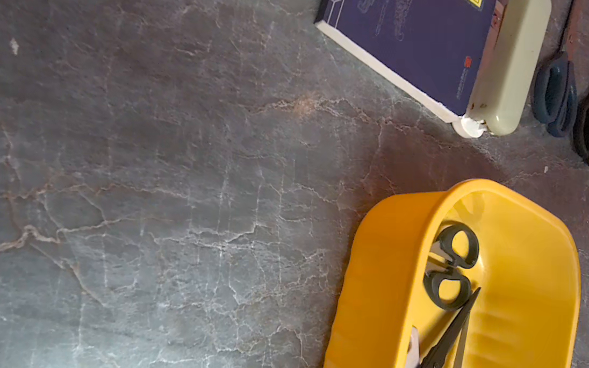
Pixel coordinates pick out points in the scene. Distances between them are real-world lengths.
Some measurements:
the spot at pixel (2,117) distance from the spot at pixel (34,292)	70 millimetres
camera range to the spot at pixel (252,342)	203 millimetres
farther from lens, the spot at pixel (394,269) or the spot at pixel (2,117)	the spot at pixel (394,269)
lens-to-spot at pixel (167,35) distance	177 millimetres
